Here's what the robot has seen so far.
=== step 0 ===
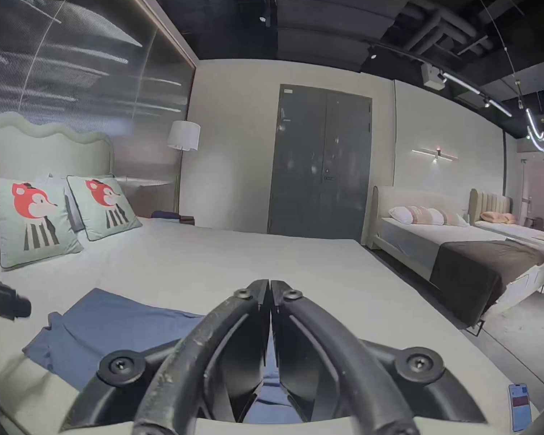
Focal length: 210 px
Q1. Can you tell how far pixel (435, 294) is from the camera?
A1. 1.37 m.

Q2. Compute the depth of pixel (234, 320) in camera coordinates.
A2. The depth is 0.08 m.

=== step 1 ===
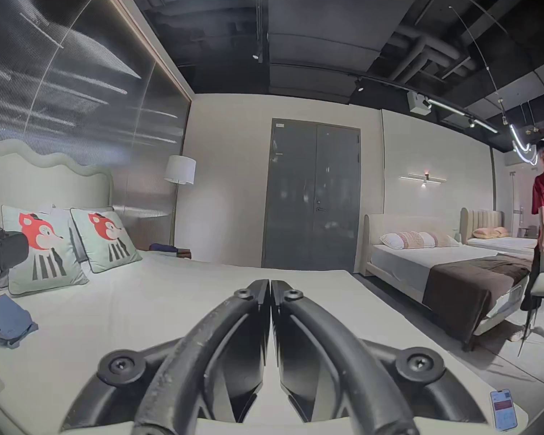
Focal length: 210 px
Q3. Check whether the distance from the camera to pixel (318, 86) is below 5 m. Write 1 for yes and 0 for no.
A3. 1

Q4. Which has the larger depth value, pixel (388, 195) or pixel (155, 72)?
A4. My answer is pixel (388, 195).

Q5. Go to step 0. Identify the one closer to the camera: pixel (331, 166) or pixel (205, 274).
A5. Pixel (205, 274) is in front.

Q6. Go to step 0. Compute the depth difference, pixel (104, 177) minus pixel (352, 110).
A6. -1.59 m.

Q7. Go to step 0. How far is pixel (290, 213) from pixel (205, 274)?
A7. ~2.28 m

